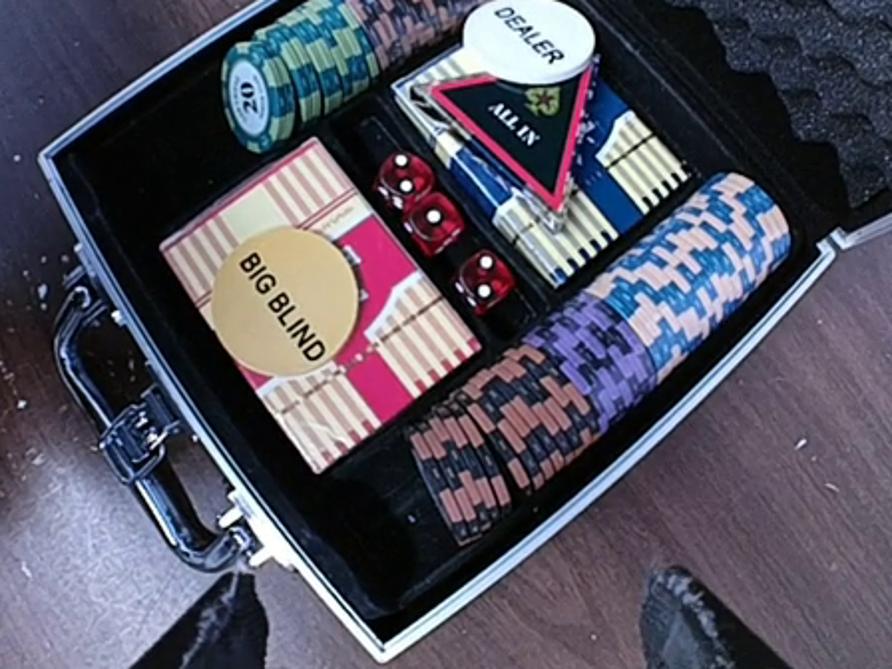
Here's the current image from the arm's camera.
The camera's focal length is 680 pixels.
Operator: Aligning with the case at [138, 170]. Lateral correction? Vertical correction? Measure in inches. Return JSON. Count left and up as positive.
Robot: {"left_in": 4.6, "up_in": 0.8}
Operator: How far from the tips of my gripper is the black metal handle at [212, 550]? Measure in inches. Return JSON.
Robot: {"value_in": 5.2}
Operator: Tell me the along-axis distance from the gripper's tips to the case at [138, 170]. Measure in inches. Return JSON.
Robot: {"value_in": 6.4}
